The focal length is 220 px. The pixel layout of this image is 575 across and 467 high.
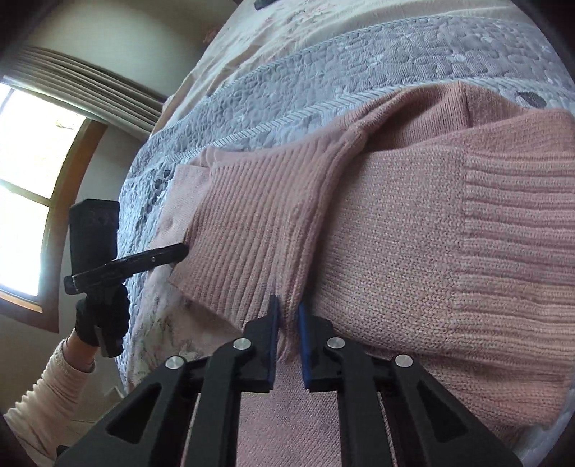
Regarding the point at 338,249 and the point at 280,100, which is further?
the point at 280,100

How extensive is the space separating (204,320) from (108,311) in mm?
132

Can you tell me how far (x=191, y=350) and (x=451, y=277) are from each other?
224 mm

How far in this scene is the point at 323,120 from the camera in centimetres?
19.0

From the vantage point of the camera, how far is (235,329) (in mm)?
162

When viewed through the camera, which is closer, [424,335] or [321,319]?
[424,335]

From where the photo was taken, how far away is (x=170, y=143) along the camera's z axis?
1.374 feet

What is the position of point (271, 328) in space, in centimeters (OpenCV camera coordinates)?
(-0.7, 3.7, 9.1)

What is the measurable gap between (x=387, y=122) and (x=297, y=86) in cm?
18.8

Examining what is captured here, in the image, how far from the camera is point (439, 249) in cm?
7.9

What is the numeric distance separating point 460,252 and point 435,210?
0.073ft

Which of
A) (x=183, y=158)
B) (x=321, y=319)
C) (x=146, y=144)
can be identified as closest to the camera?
(x=321, y=319)

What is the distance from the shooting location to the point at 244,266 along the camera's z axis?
15.0cm

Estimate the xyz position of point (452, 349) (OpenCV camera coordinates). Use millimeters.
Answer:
(66, 42, 62)

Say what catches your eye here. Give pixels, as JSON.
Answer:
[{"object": "window", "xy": [25, 151]}]

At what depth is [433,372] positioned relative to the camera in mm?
67

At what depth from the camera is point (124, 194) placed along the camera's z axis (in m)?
0.64

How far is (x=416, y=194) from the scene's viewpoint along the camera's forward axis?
92 mm
